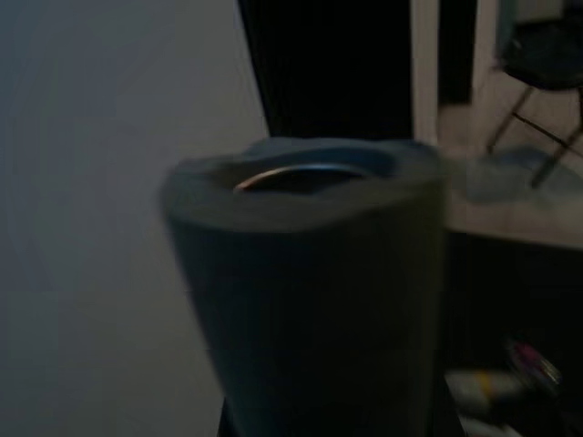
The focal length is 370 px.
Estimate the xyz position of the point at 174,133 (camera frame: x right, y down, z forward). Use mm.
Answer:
(-162, -115, 502)

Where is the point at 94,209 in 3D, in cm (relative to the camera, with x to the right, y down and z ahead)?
(-23.2, -0.9, 42.9)

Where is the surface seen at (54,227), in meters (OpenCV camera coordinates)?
(-0.258, 0.010, 0.397)

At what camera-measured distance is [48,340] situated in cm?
41.0

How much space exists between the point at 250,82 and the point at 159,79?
0.576 feet

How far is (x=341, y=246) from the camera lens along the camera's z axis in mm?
64

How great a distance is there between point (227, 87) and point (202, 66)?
53 millimetres

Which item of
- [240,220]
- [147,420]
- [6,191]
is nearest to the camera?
[240,220]

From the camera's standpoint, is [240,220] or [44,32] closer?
[240,220]

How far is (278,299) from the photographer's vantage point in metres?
0.07

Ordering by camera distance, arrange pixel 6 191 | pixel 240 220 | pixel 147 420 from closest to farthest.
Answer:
pixel 240 220 < pixel 6 191 < pixel 147 420

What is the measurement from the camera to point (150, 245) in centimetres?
49.8

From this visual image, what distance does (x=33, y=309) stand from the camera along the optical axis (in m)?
0.39

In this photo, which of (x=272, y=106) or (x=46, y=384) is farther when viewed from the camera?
(x=272, y=106)

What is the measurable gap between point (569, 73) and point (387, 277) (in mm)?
1515

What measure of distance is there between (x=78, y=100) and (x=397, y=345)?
0.44 meters

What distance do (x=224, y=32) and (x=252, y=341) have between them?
56.8cm

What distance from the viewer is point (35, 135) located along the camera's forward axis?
369 mm

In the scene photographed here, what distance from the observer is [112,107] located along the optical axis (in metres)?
0.43

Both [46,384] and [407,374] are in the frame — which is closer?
[407,374]

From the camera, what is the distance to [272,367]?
0.241 ft

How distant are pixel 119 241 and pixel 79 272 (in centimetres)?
5.7

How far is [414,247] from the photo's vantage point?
0.08 metres
